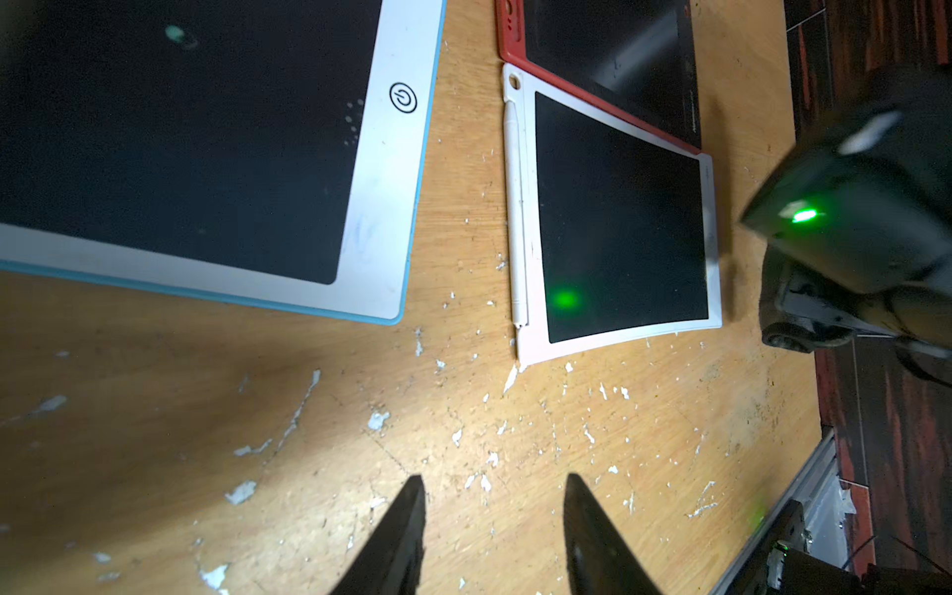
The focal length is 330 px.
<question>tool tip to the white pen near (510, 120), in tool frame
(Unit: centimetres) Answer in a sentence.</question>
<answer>To land the fingertips on the white pen, translate the gripper 1.4 cm right, 8.8 cm up and 14.9 cm forward.</answer>
